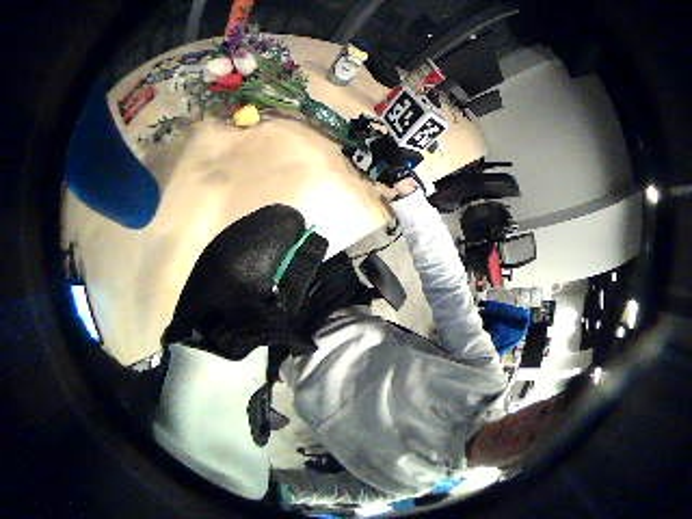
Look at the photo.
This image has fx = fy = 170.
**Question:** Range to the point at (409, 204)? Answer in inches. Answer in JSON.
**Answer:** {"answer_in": 16}

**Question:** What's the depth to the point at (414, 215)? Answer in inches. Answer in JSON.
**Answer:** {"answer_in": 16}

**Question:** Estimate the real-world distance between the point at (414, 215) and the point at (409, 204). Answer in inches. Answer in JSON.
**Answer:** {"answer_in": 1}

